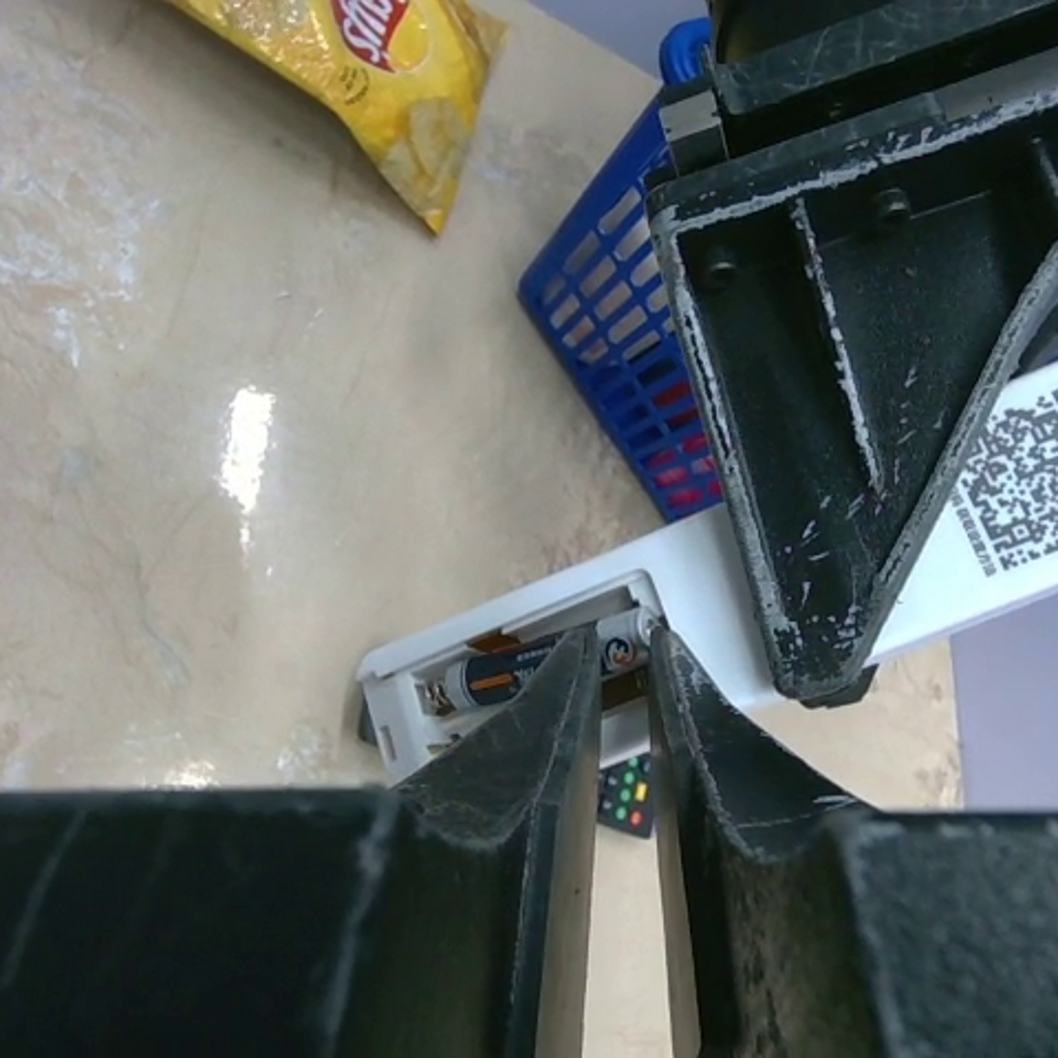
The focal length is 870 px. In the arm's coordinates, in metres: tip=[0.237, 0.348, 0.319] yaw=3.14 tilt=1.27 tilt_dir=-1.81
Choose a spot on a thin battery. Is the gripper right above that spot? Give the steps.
Thin battery: pixel (486, 682)
Spot straight below the gripper: (608, 651)
Gap right in the image ≈ -0.014 m
Gap up in the image ≈ -0.004 m
Image right, in the arm's axes = (cos(yaw), sin(yaw)) = (cos(3.14), sin(3.14)) = (-1.000, 0.002)
Image up, in the arm's axes = (-sin(yaw), cos(yaw)) = (-0.002, -1.000)
Move = gap right * image right + gap up * image up = -0.014 * (-1.000, 0.002) + (-0.004) * (-0.002, -1.000) = (0.014, 0.004) m
New position = tip + move = (0.237, 0.348) + (0.014, 0.004) = (0.251, 0.352) m
Length of the move = sqrt(0.014^2 + 0.004^2) = 0.015 m
Lined up (within 0.02 m)? 0.015 < 0.02, so yes
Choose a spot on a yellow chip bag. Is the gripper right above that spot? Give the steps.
Yellow chip bag: pixel (397, 67)
Spot straight below the gripper: (608, 651)
Gap right in the image ≈ 0.028 m (measured in the arm's xy plane; from this camera angle, the point appears left of the landing spot)
Gap up in the image ≈ 0.364 m
Image right, in the arm's axes = (cos(yaw), sin(yaw)) = (cos(3.14), sin(3.14)) = (-1.000, 0.002)
Image up, in the arm's axes = (-sin(yaw), cos(yaw)) = (-0.002, -1.000)
Move = gap right * image right + gap up * image up = 0.028 * (-1.000, 0.002) + 0.364 * (-0.002, -1.000) = (-0.029, -0.364) m
New position = tip + move = (0.237, 0.348) + (-0.029, -0.364) = (0.208, -0.016) m
Length of the move = sqrt((-0.029)^2 + (-0.364)^2) = 0.365 m
Lined up (within 0.02 m)? 0.365 >= 0.02, so no
